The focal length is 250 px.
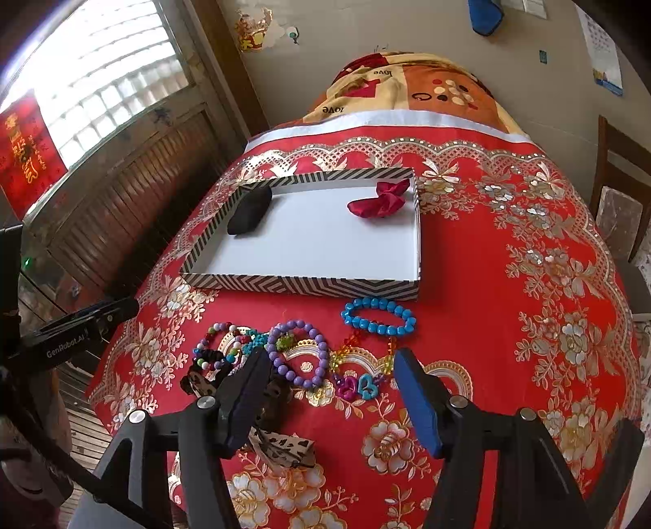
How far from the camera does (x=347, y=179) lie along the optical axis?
38.9 centimetres

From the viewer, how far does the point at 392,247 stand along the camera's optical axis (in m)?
0.302

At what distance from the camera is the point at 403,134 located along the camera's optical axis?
0.415 metres

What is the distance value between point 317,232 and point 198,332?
0.708 ft

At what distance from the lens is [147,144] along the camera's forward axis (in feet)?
1.441

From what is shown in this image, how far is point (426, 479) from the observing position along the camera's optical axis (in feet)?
0.496

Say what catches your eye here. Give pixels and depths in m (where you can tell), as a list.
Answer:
- blue bead bracelet (379,318)
- multicoloured bead bracelet (212,330)
- red scrunchie (379,200): 0.325 m
- black scrunchie (250,210): 0.387 m
- striped tray (301,285): 0.269 m
- purple bead bracelet (299,324)

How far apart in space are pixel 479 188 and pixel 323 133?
1.154 ft

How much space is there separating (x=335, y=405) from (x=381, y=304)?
0.110m

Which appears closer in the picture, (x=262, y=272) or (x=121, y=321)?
(x=121, y=321)

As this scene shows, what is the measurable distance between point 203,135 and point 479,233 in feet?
2.588

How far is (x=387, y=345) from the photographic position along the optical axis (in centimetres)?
23.4

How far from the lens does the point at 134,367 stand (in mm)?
294

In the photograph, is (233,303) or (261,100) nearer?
(233,303)

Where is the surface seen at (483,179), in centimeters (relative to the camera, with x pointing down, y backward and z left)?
(-19.1, -34.6, -27.2)

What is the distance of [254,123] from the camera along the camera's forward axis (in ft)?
2.497

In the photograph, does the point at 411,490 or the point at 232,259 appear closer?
the point at 411,490

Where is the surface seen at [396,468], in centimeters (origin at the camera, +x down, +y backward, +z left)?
(14.9, -16.4, -5.8)
